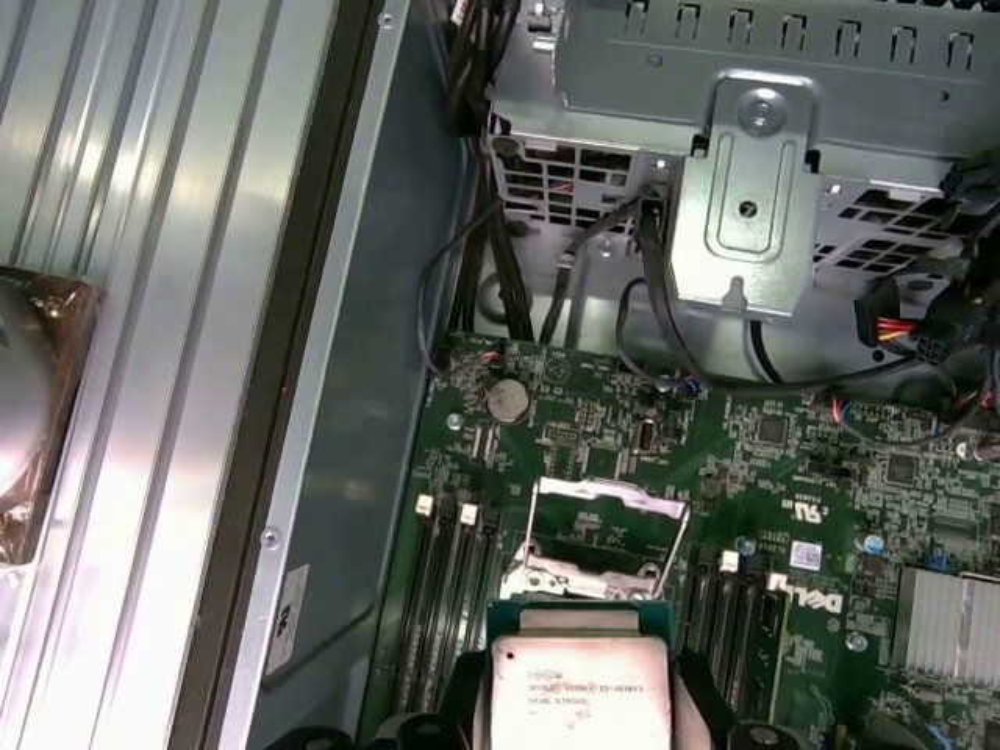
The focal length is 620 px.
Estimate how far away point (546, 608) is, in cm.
15.2
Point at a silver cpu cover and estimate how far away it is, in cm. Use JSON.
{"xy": [613, 494], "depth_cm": 28.0}
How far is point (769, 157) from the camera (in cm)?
21.5
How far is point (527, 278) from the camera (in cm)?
31.3
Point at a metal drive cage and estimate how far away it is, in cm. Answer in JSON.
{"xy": [750, 174], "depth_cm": 21.5}
